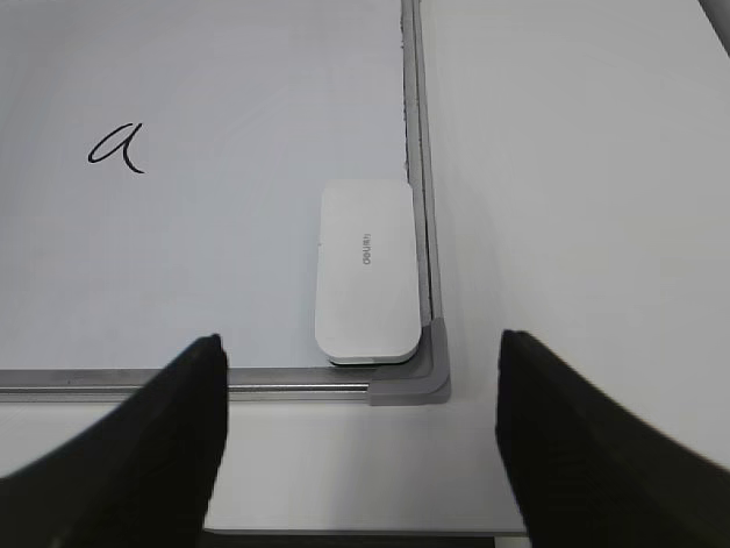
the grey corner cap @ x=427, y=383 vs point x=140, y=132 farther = Point x=140, y=132.
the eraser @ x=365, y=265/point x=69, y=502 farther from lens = The eraser @ x=365, y=265.
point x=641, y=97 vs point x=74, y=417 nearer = Point x=74, y=417.
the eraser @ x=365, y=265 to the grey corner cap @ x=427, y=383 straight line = 7.8 cm.
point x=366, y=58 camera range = 49.4 cm.
